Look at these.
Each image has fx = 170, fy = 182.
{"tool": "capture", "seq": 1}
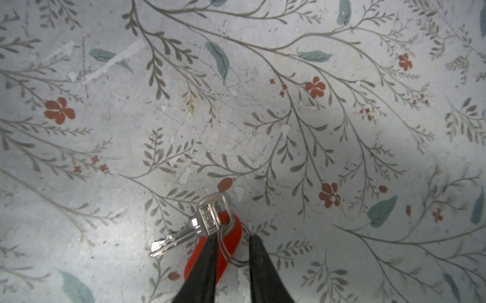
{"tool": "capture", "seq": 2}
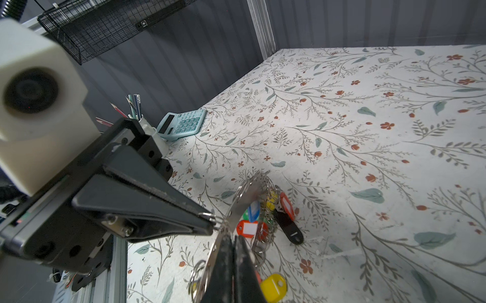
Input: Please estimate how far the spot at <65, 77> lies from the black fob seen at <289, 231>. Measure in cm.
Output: 23.6
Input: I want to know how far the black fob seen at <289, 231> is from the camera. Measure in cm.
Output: 21.3
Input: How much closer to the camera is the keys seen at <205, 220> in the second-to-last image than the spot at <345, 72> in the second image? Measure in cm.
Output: 29.9
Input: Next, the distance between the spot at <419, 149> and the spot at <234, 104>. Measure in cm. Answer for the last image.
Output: 42.1
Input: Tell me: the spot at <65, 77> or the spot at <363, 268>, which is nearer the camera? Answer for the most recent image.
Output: spot at <65, 77>
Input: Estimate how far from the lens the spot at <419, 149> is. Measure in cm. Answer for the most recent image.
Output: 22.5
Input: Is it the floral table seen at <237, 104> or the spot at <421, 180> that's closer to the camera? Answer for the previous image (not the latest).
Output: floral table seen at <237, 104>
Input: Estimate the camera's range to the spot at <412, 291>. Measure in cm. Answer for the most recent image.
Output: 15.0
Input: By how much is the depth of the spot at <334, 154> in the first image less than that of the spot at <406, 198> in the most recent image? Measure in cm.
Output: 6.7
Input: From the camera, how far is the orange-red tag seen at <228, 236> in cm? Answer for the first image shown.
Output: 10.4
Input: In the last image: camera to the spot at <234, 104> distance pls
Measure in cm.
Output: 54.1
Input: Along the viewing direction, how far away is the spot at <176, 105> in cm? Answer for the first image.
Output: 10.7
